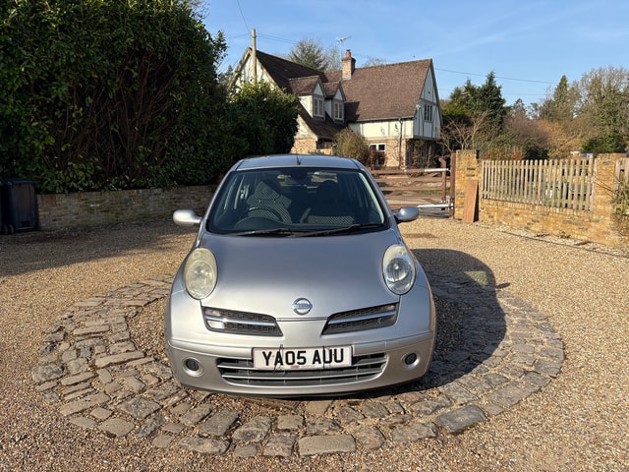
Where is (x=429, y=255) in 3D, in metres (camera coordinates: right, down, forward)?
(1.95, 0.32, 7.89)

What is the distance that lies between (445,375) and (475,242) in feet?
20.1

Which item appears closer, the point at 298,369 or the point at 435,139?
the point at 298,369

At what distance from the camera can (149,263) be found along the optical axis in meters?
7.42

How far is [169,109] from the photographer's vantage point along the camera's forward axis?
41.4 feet

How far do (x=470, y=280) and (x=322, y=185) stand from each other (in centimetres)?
307

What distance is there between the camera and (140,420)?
116 inches

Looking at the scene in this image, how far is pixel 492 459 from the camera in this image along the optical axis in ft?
8.38

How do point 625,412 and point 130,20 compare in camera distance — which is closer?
point 625,412

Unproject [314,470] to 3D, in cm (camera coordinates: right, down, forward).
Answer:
(0, 124, 247)

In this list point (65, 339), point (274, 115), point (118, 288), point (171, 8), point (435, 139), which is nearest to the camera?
point (65, 339)

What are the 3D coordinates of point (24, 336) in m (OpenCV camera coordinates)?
(-2.72, 0.94, 4.38)

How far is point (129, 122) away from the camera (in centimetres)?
1175

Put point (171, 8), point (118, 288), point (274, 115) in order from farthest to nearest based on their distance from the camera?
1. point (274, 115)
2. point (171, 8)
3. point (118, 288)

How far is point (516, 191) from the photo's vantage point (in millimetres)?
10719

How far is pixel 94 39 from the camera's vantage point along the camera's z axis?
1016 centimetres

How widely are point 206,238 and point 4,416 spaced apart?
1.72 meters

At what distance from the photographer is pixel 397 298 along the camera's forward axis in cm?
294

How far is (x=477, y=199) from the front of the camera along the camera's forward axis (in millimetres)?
11922

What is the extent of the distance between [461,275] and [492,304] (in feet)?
4.22

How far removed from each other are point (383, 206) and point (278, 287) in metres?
1.50

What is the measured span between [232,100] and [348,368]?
16553mm

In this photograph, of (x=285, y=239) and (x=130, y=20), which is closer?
(x=285, y=239)
